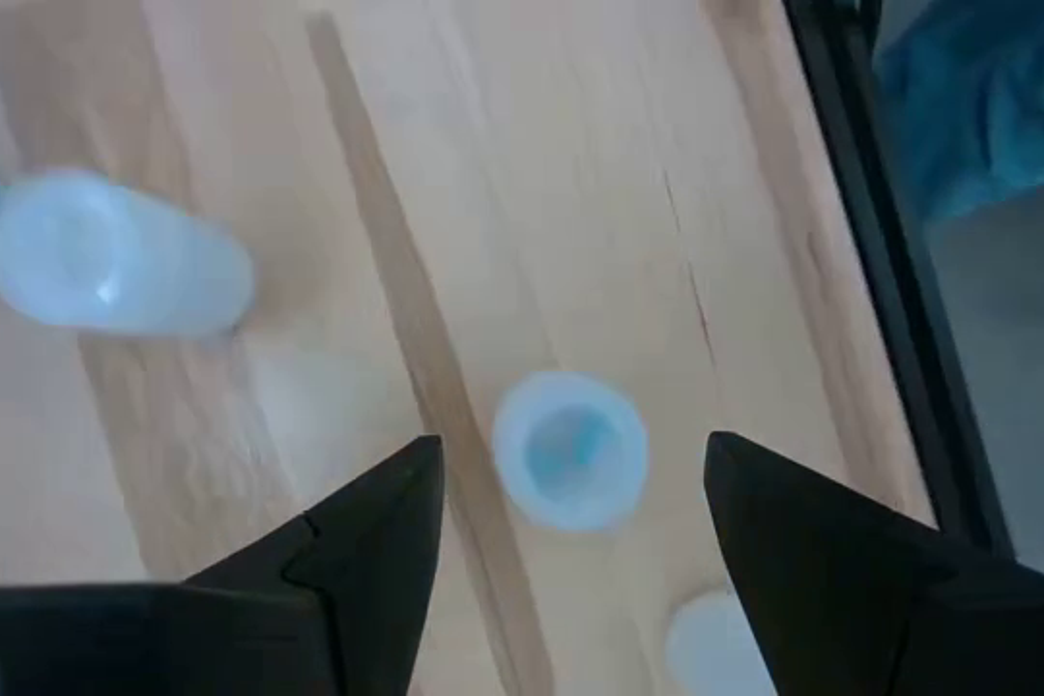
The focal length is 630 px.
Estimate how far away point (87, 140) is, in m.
0.184
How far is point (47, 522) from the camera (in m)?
0.183
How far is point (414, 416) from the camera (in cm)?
18.8
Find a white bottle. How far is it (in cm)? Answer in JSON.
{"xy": [113, 263], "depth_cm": 12.6}
